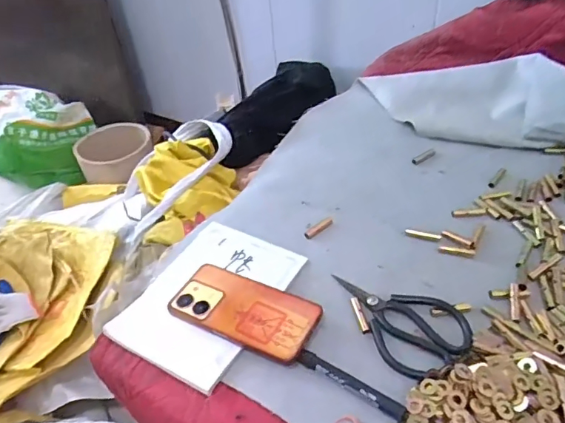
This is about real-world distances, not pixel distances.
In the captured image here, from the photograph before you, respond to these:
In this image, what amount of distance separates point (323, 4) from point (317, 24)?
4.1 cm

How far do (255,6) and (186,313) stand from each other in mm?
761

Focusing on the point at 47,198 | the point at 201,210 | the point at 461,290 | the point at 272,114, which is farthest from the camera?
the point at 47,198

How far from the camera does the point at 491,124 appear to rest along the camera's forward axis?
742 millimetres

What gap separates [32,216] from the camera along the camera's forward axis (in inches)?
46.27

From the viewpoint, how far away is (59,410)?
2.757 feet

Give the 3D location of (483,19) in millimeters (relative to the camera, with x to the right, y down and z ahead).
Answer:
(329, -314, 787)

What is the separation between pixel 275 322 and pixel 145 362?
0.142m

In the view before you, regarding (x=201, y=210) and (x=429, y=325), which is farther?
(x=201, y=210)

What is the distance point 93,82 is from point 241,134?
2.533 feet

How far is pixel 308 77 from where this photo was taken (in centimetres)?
96.6

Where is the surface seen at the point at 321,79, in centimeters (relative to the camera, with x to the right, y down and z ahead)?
(8.0, -27.0, 98.3)

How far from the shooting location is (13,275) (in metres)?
0.976

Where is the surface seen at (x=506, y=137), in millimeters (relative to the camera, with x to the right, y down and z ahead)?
(336, -111, 721)

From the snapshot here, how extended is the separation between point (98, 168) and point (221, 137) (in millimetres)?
550

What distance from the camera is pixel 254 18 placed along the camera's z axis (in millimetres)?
1061

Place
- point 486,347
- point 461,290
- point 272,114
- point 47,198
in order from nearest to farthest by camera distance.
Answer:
1. point 486,347
2. point 461,290
3. point 272,114
4. point 47,198

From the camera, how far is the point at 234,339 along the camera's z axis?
0.504 m

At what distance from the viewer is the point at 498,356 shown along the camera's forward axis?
0.462m

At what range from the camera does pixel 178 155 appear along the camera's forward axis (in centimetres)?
91.1

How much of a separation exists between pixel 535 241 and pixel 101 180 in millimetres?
1103

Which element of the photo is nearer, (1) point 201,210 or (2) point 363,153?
(2) point 363,153

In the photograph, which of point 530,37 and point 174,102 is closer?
point 530,37
